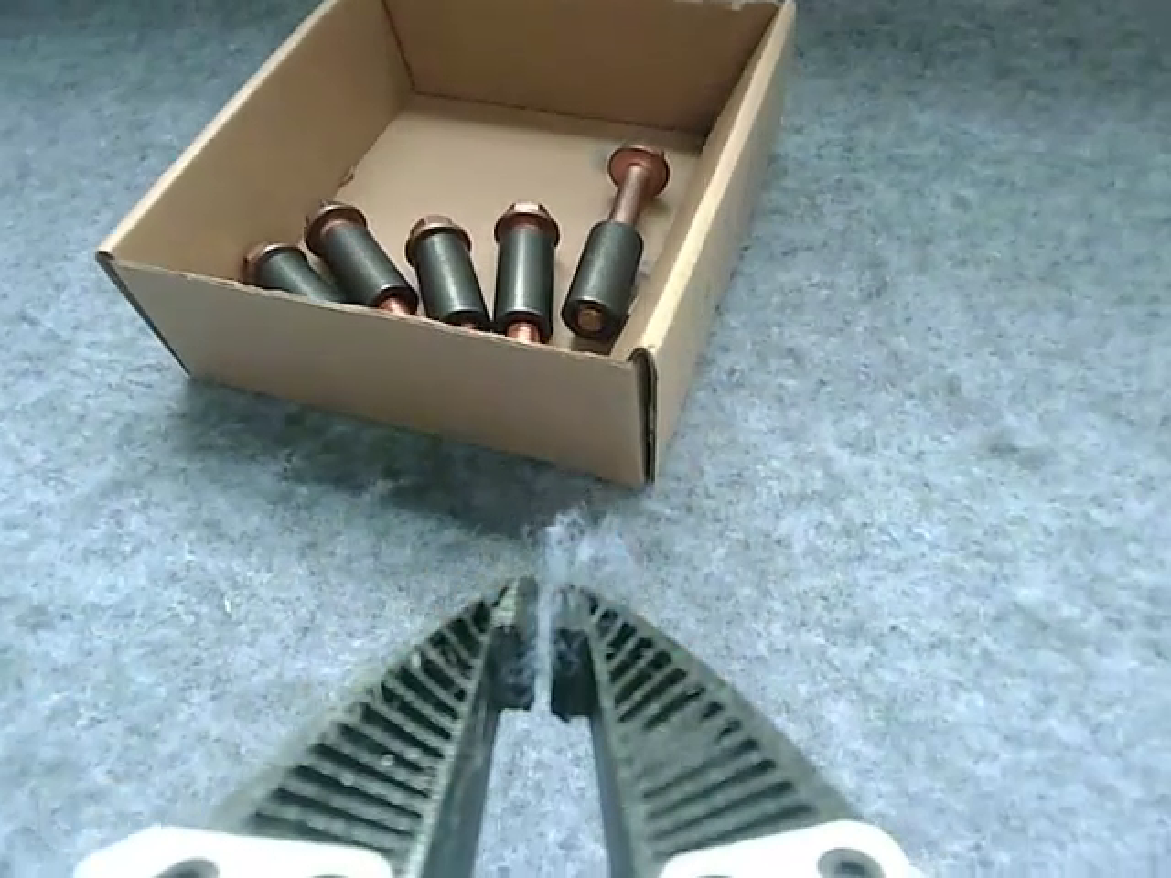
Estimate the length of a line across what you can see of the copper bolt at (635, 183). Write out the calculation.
Physical size ≈ 1.8 cm
Endpoints: (615, 183), (666, 183)
Size in the image = 666 − 615 = 51 px
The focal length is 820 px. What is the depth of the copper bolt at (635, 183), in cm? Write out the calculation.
Distance = focal length × physical size ÷ size in the image = 820 × 1.8 ÷ 51 = 28.9 cm
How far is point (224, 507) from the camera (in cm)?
22.5
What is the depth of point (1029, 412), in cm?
22.2
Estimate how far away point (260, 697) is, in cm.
19.4
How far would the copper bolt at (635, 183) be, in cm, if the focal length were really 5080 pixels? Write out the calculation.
Distance = focal length × physical size ÷ size in the image = 5080 × 1.8 ÷ 51 = 179.3 cm
